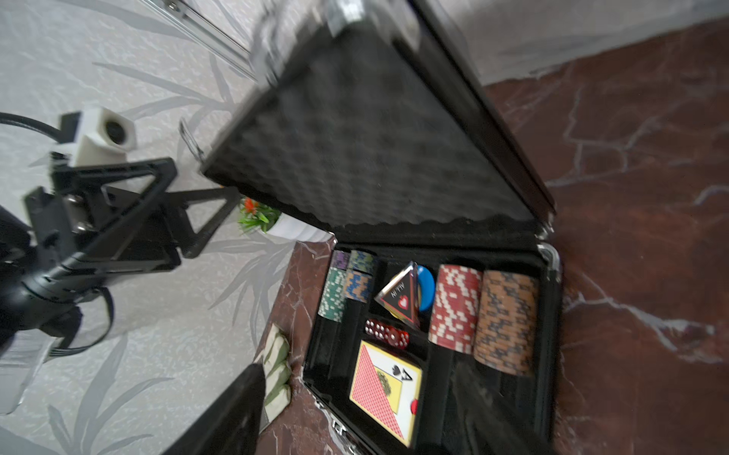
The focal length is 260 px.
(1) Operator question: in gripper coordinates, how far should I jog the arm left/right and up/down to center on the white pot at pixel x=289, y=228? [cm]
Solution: Left: 11.5cm, down: 10.4cm
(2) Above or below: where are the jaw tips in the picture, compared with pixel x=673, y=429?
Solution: Above
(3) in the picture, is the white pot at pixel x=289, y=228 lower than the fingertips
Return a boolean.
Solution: False
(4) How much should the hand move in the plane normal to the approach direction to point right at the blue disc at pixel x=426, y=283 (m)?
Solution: Right: 0.078m, down: 0.093m
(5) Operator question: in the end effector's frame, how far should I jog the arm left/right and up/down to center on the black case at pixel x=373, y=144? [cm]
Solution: Right: 0.9cm, up: 6.0cm
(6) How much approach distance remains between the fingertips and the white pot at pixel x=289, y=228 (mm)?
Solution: Approximately 323mm
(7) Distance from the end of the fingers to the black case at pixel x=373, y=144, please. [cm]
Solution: Approximately 11.9cm
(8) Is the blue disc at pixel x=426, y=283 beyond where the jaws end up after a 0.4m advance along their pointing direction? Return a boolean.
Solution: False
